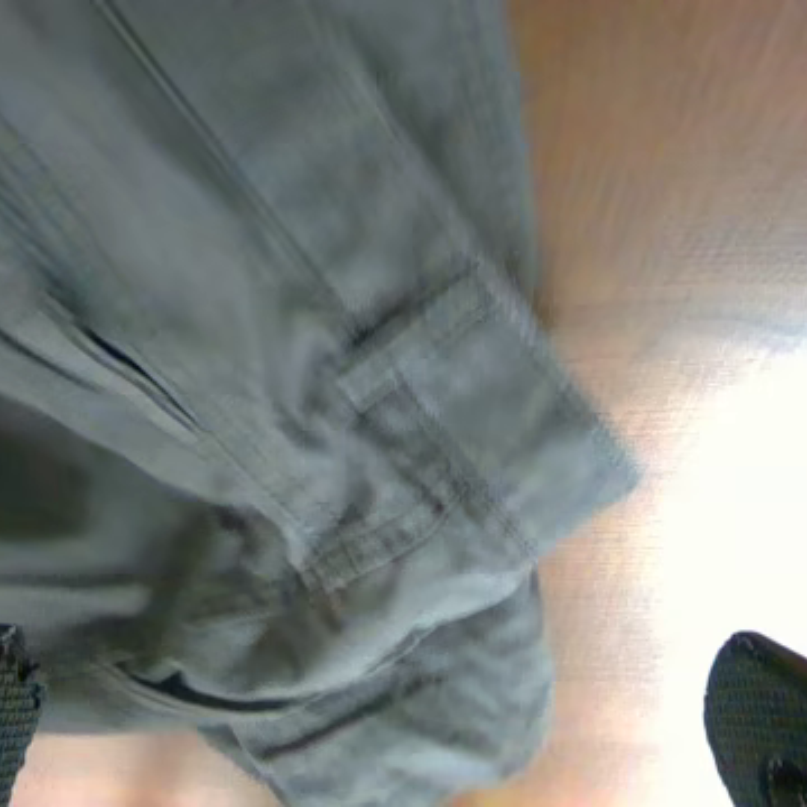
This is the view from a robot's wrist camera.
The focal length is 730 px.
Q: Along the approach axis only, how far from the fingertips to the grey-olive shorts seen at column 220, row 449?
A: Approximately 173 millimeters.
Q: Identify whether the grey-olive shorts seen at column 220, row 449 is left or right of the gripper in the image.
A: That's left.
